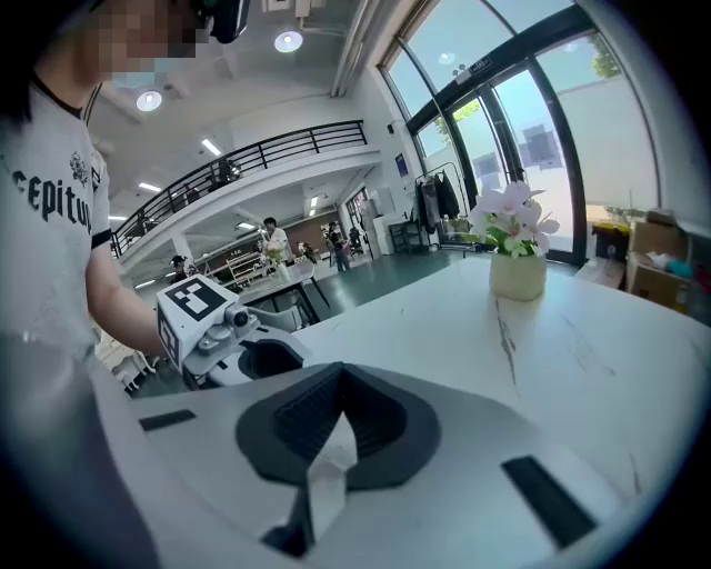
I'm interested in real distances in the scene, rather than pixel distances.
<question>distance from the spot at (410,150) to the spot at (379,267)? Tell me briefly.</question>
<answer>Approximately 2.43 metres.</answer>
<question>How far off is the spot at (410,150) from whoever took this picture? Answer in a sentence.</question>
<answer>I'd estimate 2.63 metres.</answer>
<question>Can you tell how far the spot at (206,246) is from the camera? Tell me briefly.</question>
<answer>Depth: 4.26 metres.</answer>
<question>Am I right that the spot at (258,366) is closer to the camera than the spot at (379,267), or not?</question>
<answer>yep</answer>
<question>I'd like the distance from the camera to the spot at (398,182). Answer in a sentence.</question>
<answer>I'd estimate 3.28 metres.</answer>
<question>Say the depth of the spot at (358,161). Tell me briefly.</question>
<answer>Close to 3.40 metres.</answer>
